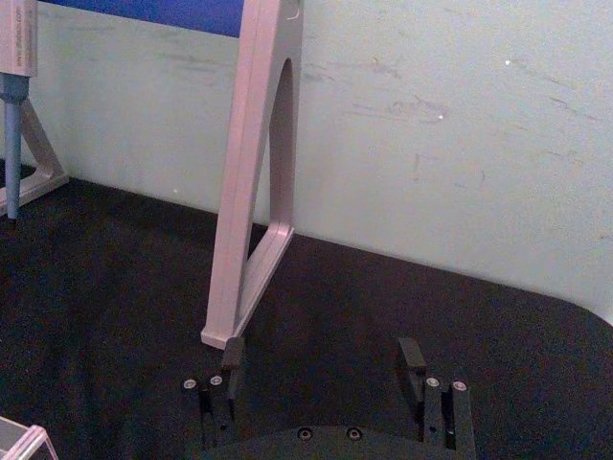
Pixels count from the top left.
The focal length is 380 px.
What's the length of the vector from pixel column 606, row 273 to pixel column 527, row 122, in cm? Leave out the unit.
18.0
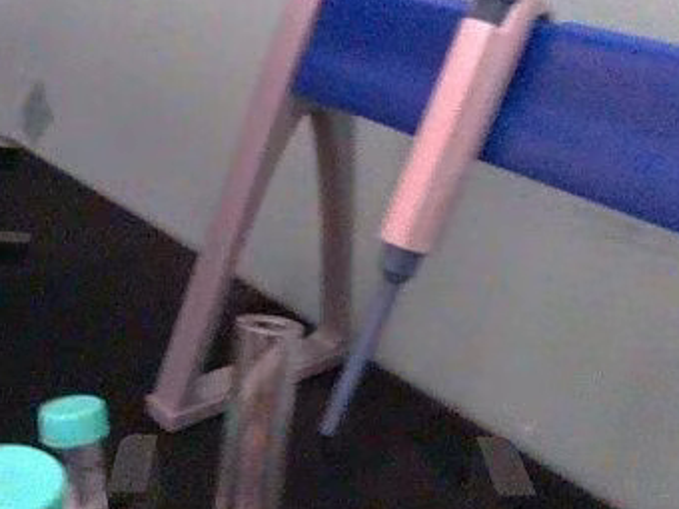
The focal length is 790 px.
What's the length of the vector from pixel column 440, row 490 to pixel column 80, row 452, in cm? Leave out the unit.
25.7
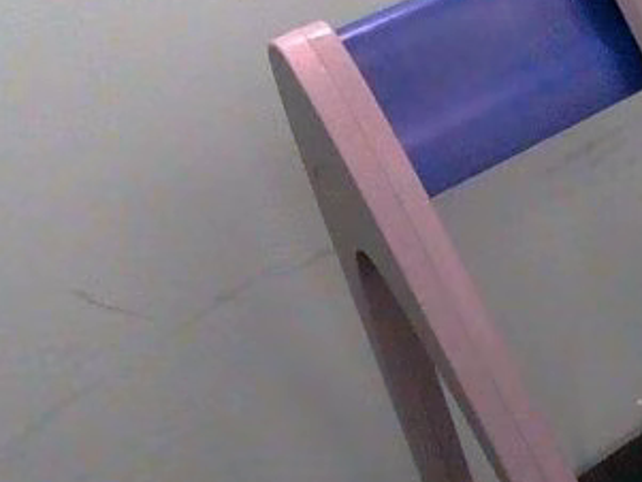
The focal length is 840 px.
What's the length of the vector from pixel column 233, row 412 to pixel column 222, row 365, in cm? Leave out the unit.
2.6
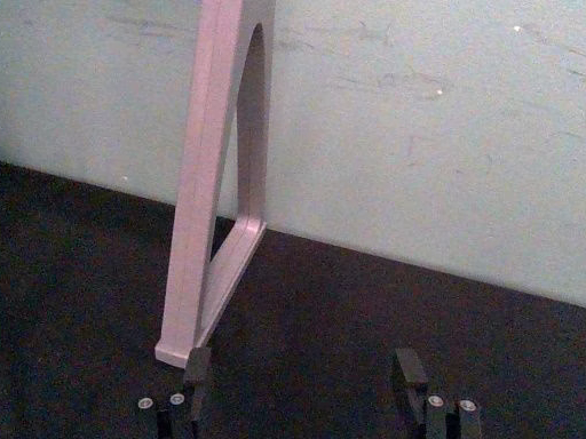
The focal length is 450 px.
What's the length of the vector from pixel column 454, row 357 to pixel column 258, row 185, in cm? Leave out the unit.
19.3
